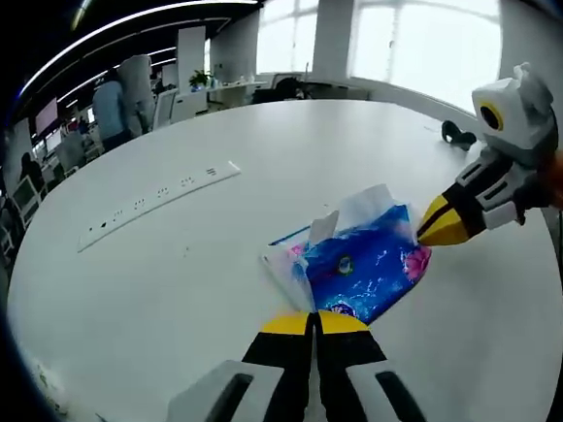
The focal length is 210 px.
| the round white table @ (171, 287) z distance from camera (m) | 0.154 |
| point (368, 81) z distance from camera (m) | 1.859 |
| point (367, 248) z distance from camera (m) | 0.164 |
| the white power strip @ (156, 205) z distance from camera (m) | 0.251 |
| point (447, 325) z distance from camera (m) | 0.108 |
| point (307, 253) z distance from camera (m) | 0.140 |
